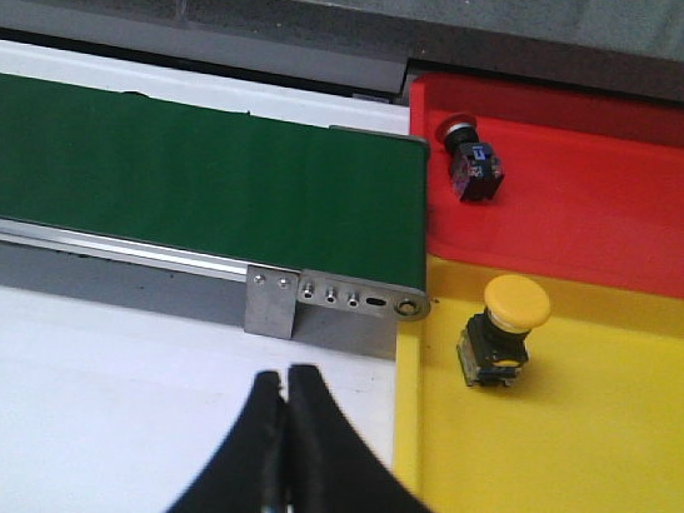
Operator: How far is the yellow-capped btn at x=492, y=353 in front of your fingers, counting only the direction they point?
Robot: 23.4 centimeters
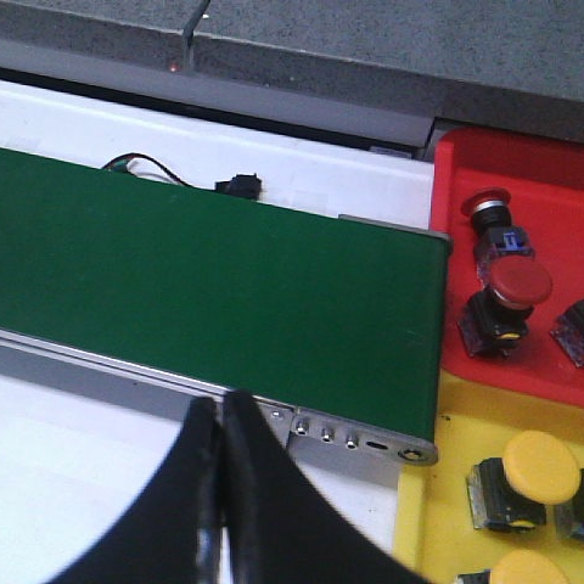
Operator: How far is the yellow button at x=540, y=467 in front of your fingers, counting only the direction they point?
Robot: 16.1 centimeters
